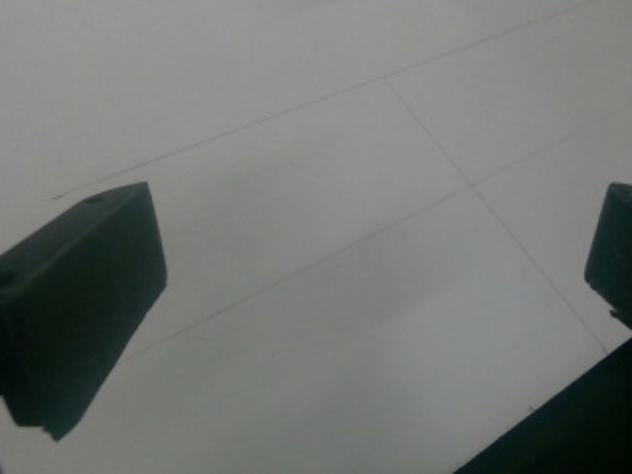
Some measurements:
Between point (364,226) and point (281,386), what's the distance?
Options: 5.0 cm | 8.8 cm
8.8 cm

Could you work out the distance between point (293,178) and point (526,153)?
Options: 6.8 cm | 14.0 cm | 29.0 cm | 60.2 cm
14.0 cm

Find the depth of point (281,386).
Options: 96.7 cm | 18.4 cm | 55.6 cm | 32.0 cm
18.4 cm

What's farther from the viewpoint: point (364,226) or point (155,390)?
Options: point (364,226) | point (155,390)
point (364,226)

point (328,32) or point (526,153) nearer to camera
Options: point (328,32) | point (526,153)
point (526,153)

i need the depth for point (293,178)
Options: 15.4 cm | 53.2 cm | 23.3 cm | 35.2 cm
23.3 cm

